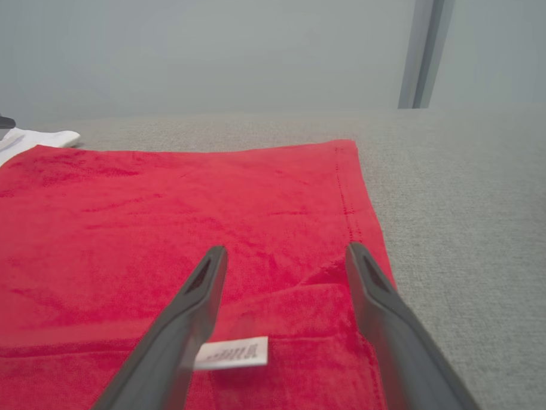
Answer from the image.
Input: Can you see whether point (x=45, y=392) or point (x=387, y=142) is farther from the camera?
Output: point (x=387, y=142)
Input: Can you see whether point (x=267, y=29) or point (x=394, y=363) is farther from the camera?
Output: point (x=267, y=29)
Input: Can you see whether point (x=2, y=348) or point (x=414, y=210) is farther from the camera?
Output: point (x=414, y=210)
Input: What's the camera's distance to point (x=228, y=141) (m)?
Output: 0.29
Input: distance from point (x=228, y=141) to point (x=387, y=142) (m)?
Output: 0.15
